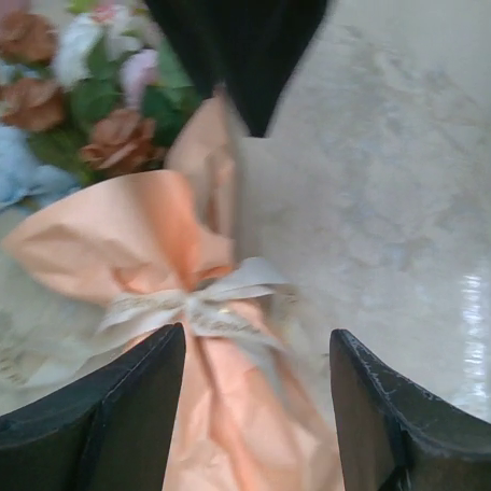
gripper aperture needed for the rust bloom at (33, 102)?
A: 88 mm
B: 20 mm
C: 42 mm
C
What's the distance from my viewpoint to the beige printed ribbon?
A: 80 mm
B: 37 mm
C: 382 mm
D: 175 mm
C
